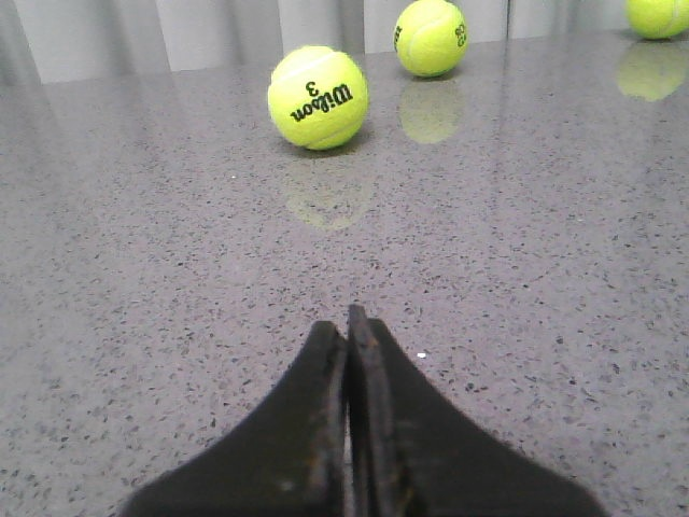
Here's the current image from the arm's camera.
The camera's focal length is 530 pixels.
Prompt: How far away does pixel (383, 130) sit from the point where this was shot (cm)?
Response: Somewhere near 39.0 centimetres.

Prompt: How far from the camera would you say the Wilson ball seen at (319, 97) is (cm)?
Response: 33.1 centimetres.

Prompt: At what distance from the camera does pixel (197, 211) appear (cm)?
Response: Pixel (197, 211) sits about 30.6 centimetres away.

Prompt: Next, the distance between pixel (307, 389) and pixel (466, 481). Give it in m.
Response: roughly 0.033 metres

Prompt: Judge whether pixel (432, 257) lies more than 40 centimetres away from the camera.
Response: no

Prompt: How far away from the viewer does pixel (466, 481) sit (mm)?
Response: Close to 62 millimetres.

